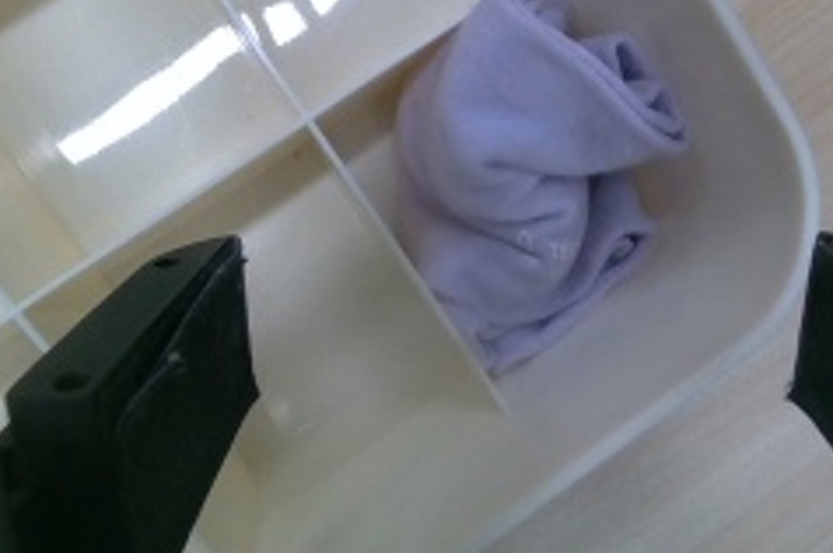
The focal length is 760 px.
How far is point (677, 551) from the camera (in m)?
0.204
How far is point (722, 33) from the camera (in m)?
0.113
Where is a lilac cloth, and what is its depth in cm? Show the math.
Pixel: (537, 110)
Edges: (417, 265), (639, 56)
Span in the image = sqrt((639 - 417)^2 + (265 - 56)^2) = 305 px
True span: about 5.8 cm
Depth = focal length * true span / span in the image = 760 * 5.8 / 305 = 14.5 cm
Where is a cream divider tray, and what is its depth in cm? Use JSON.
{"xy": [78, 22], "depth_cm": 16.4}
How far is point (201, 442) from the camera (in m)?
0.081
